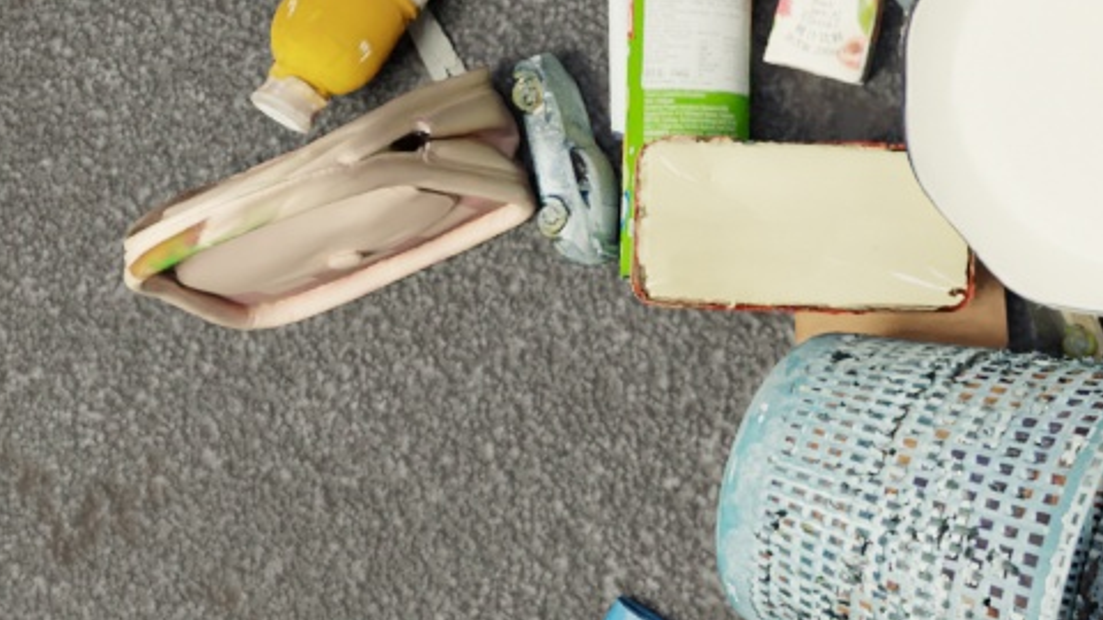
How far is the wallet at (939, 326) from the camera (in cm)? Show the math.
Edges: (792, 314), (1007, 313)
Actual size: about 11.3 cm
Size in the image = sqrt((1007 - 792)^2 + (314 - 313)^2) = 215 px
Focal length: about 2110 px
Depth = focal length * actual size / size in the image = 2110 * 11.3 / 215 = 110.9 cm
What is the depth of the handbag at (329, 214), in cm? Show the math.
Edges: (131, 290), (514, 115)
Actual size: about 21.6 cm
Size in the image = sqrt((514 - 131)^2 + (290 - 115)^2) = 421 px
Depth = focal length * actual size / size in the image = 2110 * 21.6 / 421 = 108.3 cm
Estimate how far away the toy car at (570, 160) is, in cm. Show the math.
Edges: (545, 53), (589, 266)
Actual size: about 11.8 cm
Size in the image = sqrt((589 - 545)^2 + (266 - 53)^2) = 217 px
Depth = focal length * actual size / size in the image = 2110 * 11.8 / 217 = 114.7 cm
